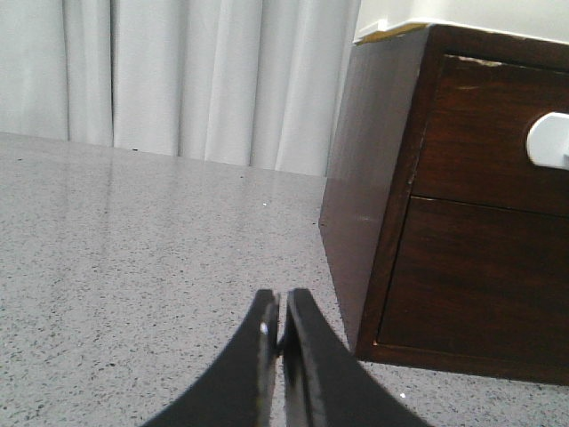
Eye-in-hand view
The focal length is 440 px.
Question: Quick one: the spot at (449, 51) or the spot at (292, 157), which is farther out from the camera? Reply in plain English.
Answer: The spot at (292, 157).

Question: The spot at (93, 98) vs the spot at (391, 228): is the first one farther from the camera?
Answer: yep

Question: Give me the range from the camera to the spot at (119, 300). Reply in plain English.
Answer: It's 31.3 centimetres away.

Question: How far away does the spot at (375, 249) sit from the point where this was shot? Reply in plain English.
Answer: 26.5 centimetres or so.

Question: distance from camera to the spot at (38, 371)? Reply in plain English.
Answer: About 23.8 centimetres.

